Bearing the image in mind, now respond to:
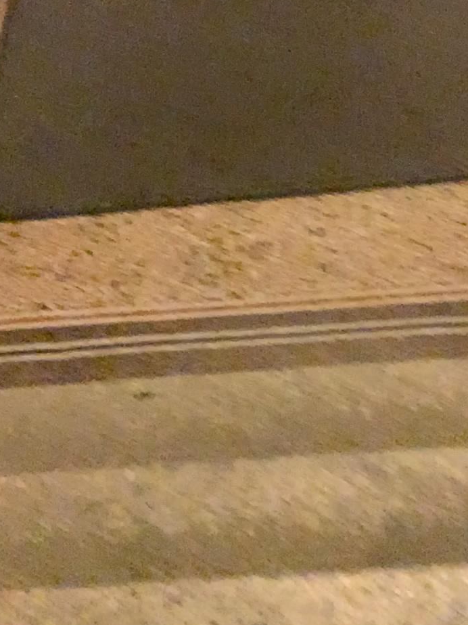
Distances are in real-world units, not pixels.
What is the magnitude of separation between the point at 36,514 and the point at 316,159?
4.75ft

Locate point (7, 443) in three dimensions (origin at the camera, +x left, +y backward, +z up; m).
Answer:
(0.52, -2.58, -0.30)

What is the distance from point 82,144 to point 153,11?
0.73 metres

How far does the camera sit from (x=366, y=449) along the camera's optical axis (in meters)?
2.42

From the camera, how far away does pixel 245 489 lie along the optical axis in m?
2.33

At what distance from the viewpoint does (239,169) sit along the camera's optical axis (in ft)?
10.8

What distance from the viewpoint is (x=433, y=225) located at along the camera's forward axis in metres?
3.06

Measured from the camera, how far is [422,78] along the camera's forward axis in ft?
11.3

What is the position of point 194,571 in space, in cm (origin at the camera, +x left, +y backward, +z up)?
(7, -213, -48)

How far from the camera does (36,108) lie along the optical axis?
361cm

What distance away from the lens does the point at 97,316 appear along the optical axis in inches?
118

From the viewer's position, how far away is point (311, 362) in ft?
9.09

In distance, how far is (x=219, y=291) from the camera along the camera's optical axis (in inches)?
119

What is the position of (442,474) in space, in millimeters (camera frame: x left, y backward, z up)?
(-431, -2267, -330)
